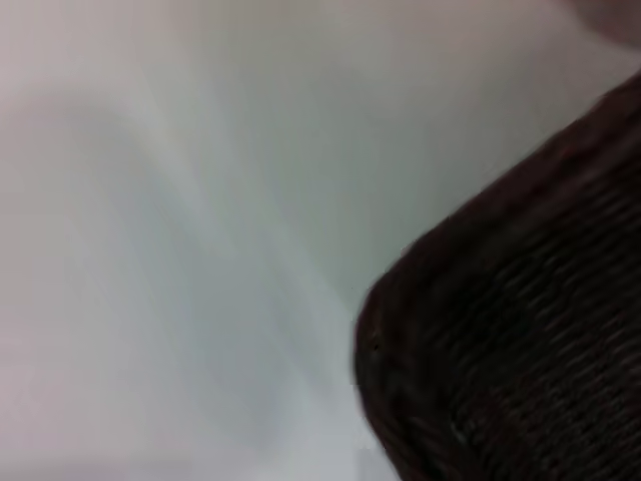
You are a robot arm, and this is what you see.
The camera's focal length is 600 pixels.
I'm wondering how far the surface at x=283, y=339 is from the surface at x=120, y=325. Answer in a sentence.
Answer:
My estimate is 3.0 inches.
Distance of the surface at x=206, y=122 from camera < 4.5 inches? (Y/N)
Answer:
N
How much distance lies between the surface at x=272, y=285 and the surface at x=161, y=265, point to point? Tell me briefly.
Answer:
Close to 2.0 inches.
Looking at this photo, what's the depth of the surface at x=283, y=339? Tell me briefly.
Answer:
11.4 inches.
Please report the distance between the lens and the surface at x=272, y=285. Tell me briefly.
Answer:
11.2 inches or so.
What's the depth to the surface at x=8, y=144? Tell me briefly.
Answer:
About 10.6 inches.
